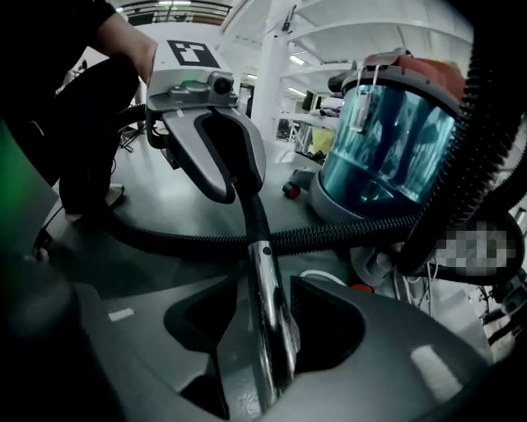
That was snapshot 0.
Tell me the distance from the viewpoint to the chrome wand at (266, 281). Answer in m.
Roughly 0.091m
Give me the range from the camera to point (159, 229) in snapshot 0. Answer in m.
Roughly 0.221m
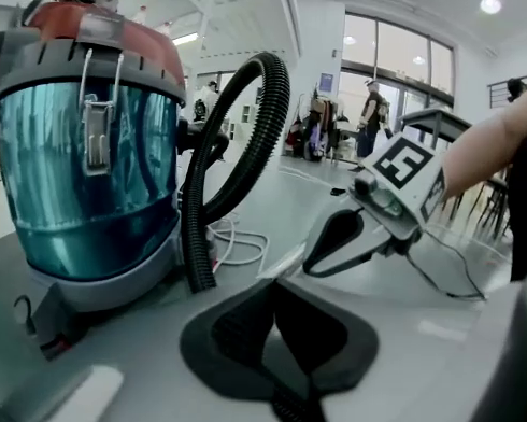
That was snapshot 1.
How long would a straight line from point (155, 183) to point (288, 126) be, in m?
Roughly 3.869m
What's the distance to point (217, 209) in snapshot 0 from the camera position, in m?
Roughly 0.297m
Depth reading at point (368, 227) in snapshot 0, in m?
Roughly 0.129m
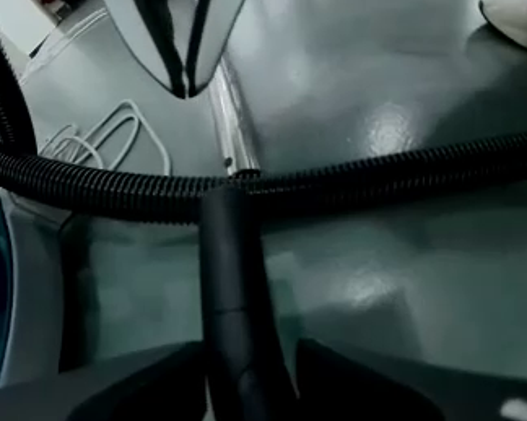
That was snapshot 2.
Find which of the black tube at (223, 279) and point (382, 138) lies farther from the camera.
Point (382, 138)
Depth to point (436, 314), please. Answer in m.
Roughly 0.146m
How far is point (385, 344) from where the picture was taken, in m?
Roughly 0.147m
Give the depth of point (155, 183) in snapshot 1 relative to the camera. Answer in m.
Roughly 0.199m
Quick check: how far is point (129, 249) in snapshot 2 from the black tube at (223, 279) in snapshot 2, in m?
Roughly 0.178m
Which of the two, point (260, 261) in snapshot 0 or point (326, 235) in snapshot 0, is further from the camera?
Point (326, 235) in snapshot 0
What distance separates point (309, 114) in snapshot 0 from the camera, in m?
Roughly 0.773m
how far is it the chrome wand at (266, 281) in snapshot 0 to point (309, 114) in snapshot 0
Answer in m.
Roughly 1.117m
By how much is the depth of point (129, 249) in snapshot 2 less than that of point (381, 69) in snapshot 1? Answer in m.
2.432m
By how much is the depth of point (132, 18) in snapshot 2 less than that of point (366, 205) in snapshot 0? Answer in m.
0.058m
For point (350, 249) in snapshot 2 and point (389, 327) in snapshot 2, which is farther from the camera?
Point (350, 249) in snapshot 2
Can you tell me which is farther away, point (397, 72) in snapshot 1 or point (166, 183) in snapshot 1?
Point (397, 72) in snapshot 1
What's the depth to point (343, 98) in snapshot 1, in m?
Roughly 3.194m
